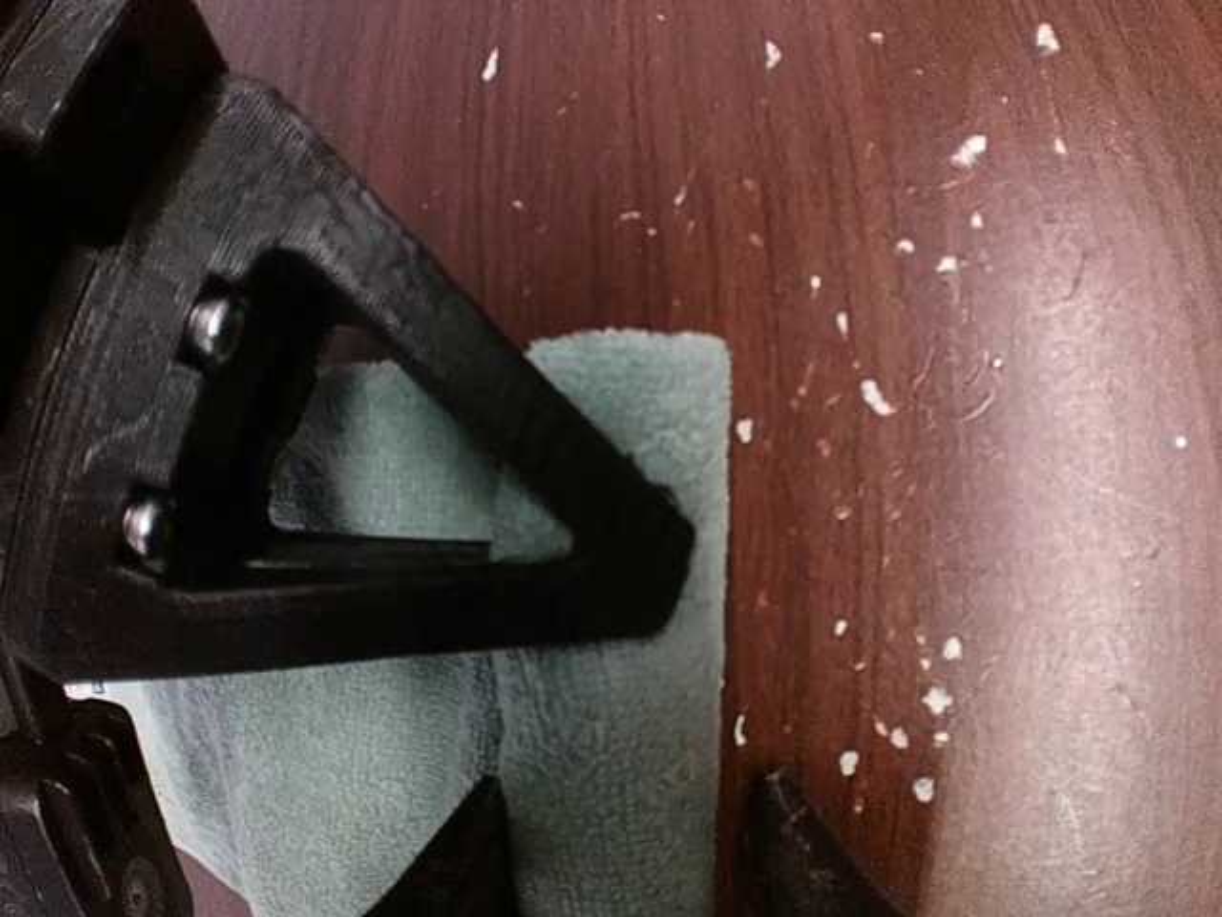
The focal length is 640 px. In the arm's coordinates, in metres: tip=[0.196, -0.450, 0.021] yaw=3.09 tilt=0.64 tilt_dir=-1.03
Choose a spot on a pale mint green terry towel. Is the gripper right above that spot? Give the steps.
Pale mint green terry towel: at (308, 782)
Going straight down, the gripper lands at: (639, 805)
Offset right in the image ≈ -0.076 m
Offset up in the image ≈ -0.012 m, after correcting for the viewing angle (in raw pixels, the point is above the landing spot)
Image right, in the arm's axes = (cos(yaw), sin(yaw)) = (cos(3.09), sin(3.09)) = (-0.999, 0.052)
Image up, in the arm's axes = (-sin(yaw), cos(yaw)) = (-0.052, -0.999)
Move = offset right · image right + offset up · image up = -0.076 · (-0.999, 0.052) + (-0.012) · (-0.052, -0.999) = (0.077, 0.008) m
New position = tip + move = (0.196, -0.450) + (0.077, 0.008) = (0.273, -0.442) m
Distance to move = √(0.077² + 0.008²) = 0.077 m
Lined up (within 0.02 m)? 0.077 ≥ 0.02, so no
